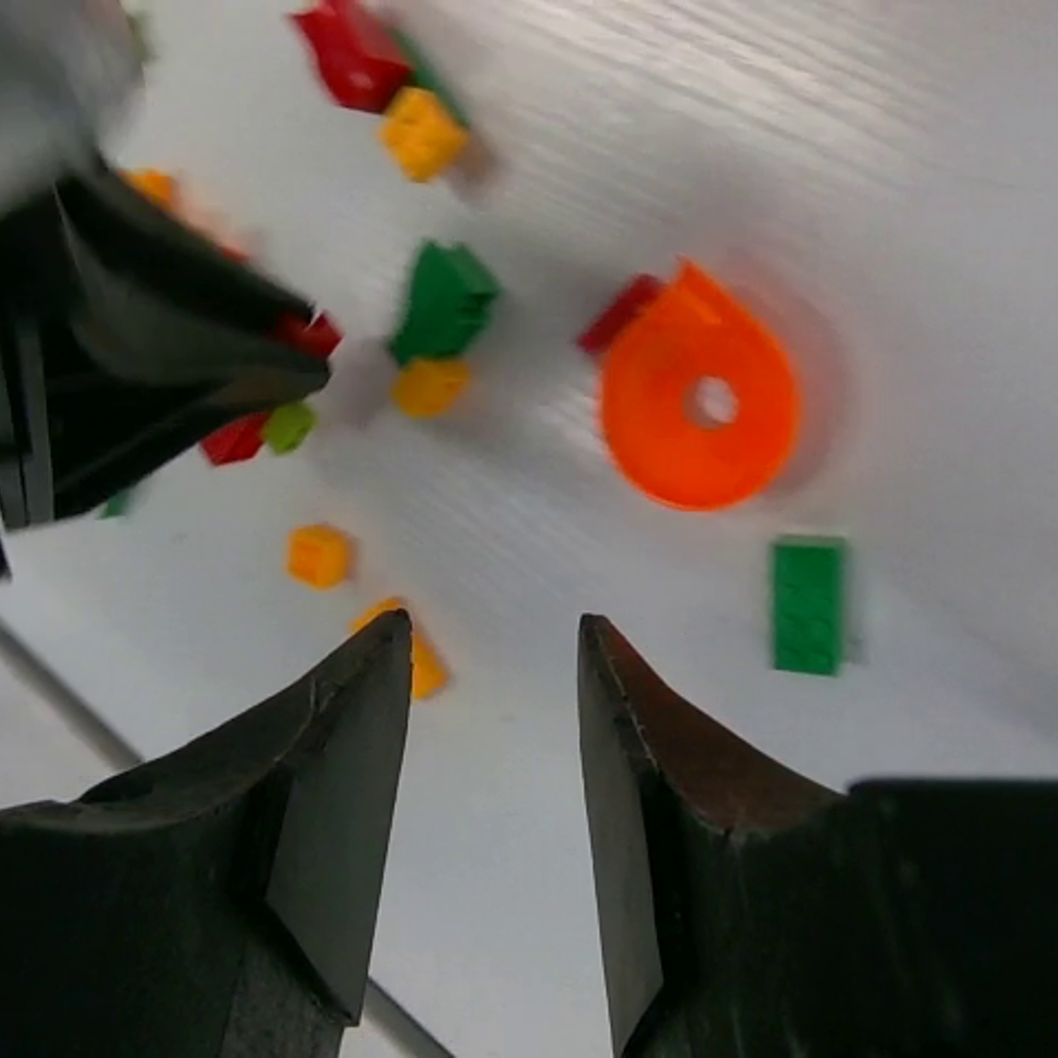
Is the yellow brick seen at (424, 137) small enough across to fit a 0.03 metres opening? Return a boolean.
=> True
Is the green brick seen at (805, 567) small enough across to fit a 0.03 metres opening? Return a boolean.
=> True
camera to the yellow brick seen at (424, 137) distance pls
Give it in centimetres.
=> It's about 21.2 centimetres away.
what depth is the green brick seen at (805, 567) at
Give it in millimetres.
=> I'd estimate 201 millimetres.
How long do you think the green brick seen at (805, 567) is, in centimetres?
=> That's around 3.2 centimetres.
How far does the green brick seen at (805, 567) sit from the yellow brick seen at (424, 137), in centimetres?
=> It comes to 13.9 centimetres.
